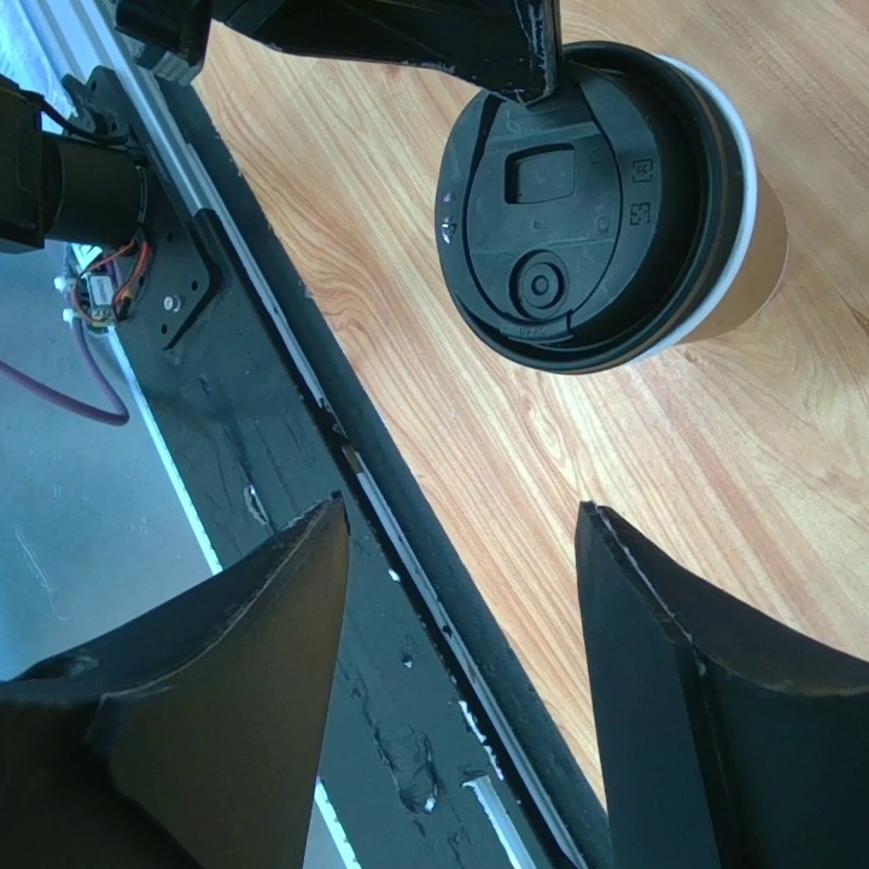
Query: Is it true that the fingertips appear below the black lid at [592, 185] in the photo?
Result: Yes.
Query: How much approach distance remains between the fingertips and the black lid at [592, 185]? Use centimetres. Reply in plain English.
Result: The fingertips would come level with the black lid at [592, 185] after a forward move of 9.6cm.
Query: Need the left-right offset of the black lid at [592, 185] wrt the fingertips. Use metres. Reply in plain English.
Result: Relative to the jaws, the side-to-side position of the black lid at [592, 185] is 0.034m right.
